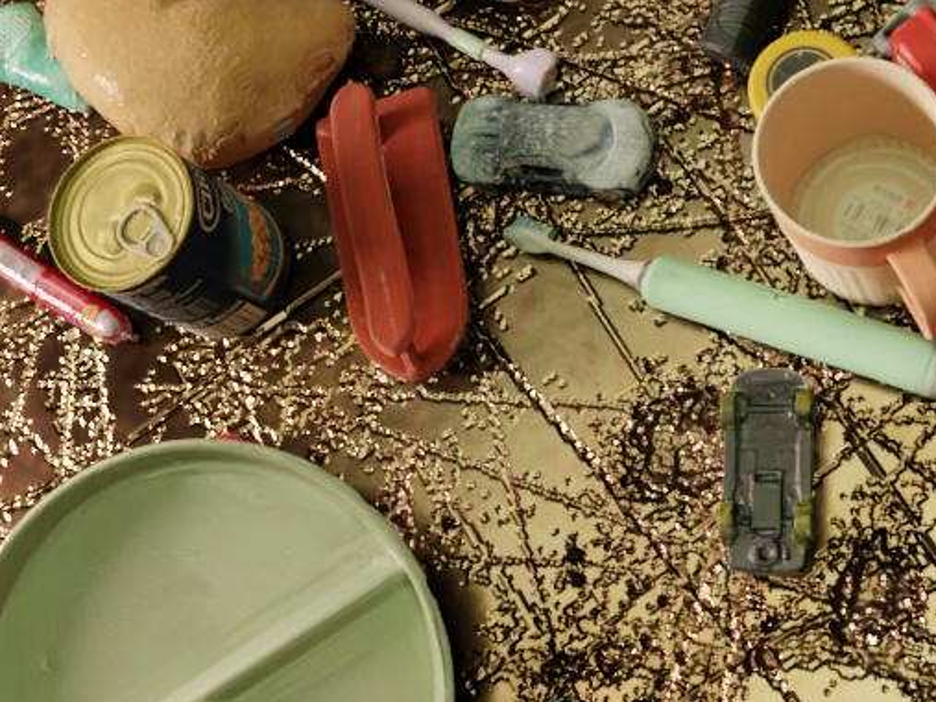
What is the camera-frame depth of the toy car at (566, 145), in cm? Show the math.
Edge pixels: (449, 142), (656, 149)
Physical size across the line of sight: about 10.2 cm
Size in the image = sqrt((656 - 449)^2 + (149 - 142)^2) = 207 px
Focal length: about 1690 px
Depth = focal length * physical size / size in the image = 1690 * 10.2 / 207 = 83.3 cm
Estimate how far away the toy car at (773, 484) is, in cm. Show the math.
Edge pixels: (769, 368), (767, 574)
Physical size across the line of sight: about 9.1 cm
Size in the image = sqrt((769 - 767)^2 + (574 - 368)^2) = 206 px
Depth = focal length * physical size / size in the image = 1690 * 9.1 / 206 = 74.7 cm
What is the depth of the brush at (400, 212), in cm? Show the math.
Edge pixels: (362, 82), (415, 382)
Physical size across the line of sight: about 14.7 cm
Size in the image = sqrt((415 - 362)^2 + (382 - 82)^2) = 305 px
Depth = focal length * physical size / size in the image = 1690 * 14.7 / 305 = 81.5 cm
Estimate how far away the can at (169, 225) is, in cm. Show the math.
Edge pixels: (58, 183), (282, 296)
Physical size across the line of sight: about 12.3 cm
Size in the image = sqrt((282 - 58)^2 + (296 - 183)^2) = 251 px
Depth = focal length * physical size / size in the image = 1690 * 12.3 / 251 = 82.8 cm
